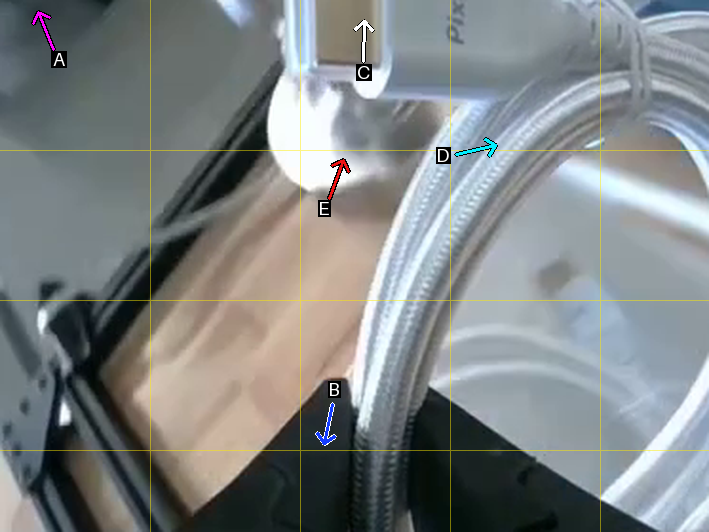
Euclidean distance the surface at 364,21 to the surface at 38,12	313.7 cm.
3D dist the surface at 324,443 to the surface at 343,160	25.6 cm.
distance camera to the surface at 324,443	8.0 cm.
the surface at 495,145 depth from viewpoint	9.2 cm.
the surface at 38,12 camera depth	267.8 cm.
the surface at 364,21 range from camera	8.1 cm.
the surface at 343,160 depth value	32.3 cm.
